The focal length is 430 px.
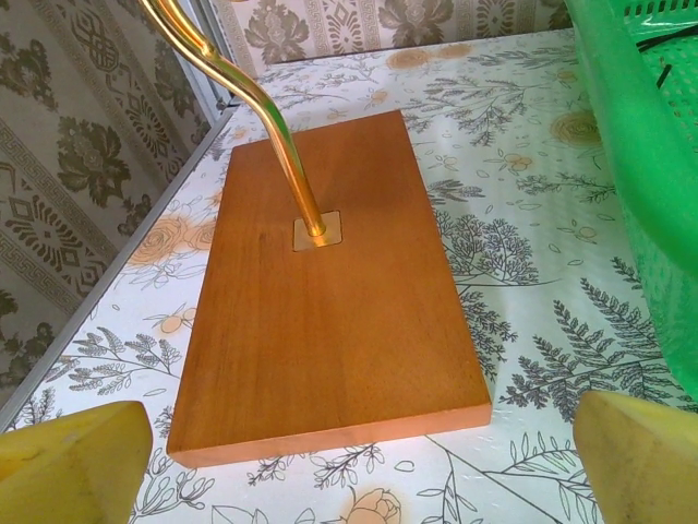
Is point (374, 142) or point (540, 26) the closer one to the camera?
point (374, 142)

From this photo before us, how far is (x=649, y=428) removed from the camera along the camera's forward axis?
72 mm

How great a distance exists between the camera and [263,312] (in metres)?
0.191

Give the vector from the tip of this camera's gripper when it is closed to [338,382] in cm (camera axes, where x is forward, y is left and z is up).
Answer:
(6.7, 0.7, -1.1)

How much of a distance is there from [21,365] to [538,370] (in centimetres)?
31.9

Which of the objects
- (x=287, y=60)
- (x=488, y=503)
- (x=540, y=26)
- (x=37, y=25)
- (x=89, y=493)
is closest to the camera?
(x=89, y=493)

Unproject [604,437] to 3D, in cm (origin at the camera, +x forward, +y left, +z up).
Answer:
(8.3, -5.0, -3.4)

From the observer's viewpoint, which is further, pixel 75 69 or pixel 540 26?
pixel 540 26

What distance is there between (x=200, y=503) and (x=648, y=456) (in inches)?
5.89

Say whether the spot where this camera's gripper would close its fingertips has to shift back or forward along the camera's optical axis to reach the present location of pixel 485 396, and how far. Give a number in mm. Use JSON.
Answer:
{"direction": "forward", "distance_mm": 52}

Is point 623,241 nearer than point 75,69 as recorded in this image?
Yes

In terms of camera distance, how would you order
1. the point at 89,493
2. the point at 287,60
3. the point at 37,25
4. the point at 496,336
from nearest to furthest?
the point at 89,493 → the point at 496,336 → the point at 37,25 → the point at 287,60

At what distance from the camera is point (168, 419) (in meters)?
0.184

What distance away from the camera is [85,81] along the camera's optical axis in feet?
1.071

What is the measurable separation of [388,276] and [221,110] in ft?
1.182

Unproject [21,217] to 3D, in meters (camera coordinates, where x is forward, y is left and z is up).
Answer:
(0.283, 0.223, 0.030)

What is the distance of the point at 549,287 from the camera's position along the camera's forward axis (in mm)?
191

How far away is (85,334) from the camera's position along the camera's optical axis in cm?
23.0

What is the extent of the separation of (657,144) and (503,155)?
0.169 metres

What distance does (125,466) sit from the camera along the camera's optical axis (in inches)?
3.38

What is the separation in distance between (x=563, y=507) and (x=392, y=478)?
56 mm

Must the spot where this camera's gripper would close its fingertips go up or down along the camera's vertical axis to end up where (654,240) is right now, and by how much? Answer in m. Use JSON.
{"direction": "up", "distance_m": 0.039}

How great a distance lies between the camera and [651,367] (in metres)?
0.158

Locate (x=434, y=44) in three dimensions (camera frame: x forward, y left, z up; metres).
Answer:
(0.407, -0.079, 0.210)

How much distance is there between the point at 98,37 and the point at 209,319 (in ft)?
0.939

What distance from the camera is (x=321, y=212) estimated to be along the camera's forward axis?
0.231 meters

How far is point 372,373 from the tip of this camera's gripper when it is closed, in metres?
0.068
